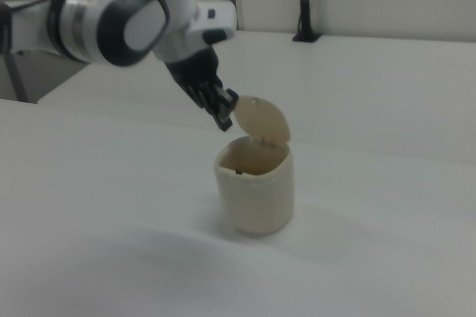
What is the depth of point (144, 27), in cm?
73.3
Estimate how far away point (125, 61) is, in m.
0.74
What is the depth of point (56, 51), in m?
0.79
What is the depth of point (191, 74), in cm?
86.5
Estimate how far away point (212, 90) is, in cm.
89.0
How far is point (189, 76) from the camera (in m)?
0.87
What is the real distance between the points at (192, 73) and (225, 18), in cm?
9.5
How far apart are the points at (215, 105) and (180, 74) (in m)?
0.09
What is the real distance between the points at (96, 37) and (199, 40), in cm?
16.0
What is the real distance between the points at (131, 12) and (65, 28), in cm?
9.2
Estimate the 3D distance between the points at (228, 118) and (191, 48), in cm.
17.5
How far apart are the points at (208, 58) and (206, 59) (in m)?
0.004
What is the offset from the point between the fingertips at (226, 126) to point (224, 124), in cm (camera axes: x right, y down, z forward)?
-0.3, -0.2, -2.3
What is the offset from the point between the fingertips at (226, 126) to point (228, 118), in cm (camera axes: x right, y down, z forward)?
0.3, -1.1, -2.5
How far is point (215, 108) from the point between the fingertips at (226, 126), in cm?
6.3
